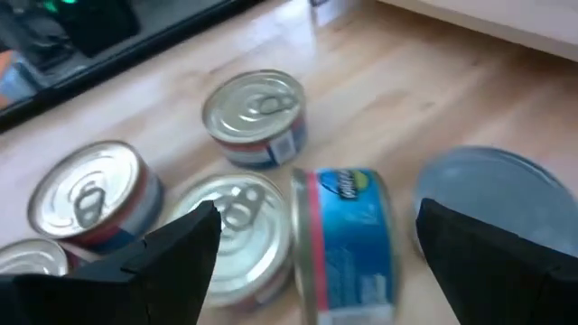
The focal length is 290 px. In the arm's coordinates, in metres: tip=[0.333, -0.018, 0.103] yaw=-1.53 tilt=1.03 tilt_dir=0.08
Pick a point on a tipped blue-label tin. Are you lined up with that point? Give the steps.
Tipped blue-label tin: pixel (348, 236)
Where the gripper would land if it went straight down: (319, 247)
Error right in the picture ≈ 0.013 m
Error up in the picture ≈ 0.003 m
Picture right, in the arm's axes = (cos(yaw), sin(yaw)) = (cos(-1.53), sin(-1.53)) = (0.041, -0.999)
Picture up, in the arm's axes = (-sin(yaw), cos(yaw)) = (0.999, 0.041)
Move = error right · picture right + error up · picture up = 0.013 · (0.041, -0.999) + 0.003 · (0.999, 0.041) = (0.004, -0.013) m
New position = tip + move = (0.333, -0.018) + (0.004, -0.013) = (0.337, -0.031) m
Length of the move = √(0.004² + (-0.013)²) = 0.014 m
Lined up (within 0.02 m)? 0.014 < 0.02, so yes
